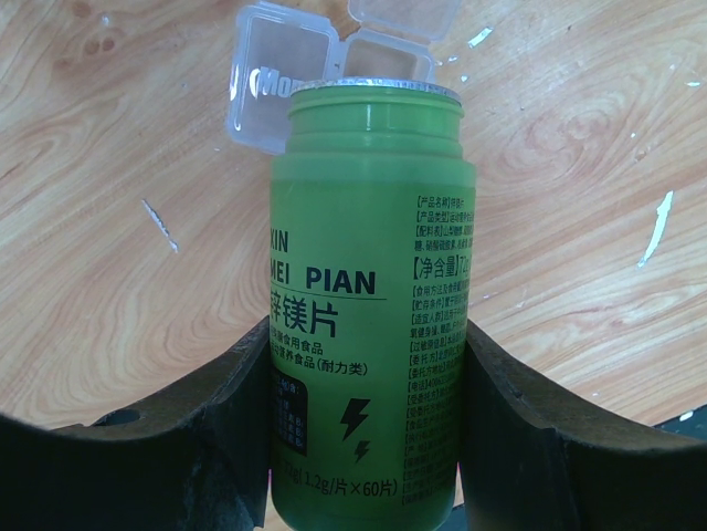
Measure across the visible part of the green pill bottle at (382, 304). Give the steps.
Physical span ≈ 4.4 cm
Endpoints: (271, 303), (466, 305)
Span in pixels = √((466 − 271)² + (305 − 303)²) = 195 px
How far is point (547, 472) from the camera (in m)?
0.069
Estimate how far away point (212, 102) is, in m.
0.161
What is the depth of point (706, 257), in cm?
20.0
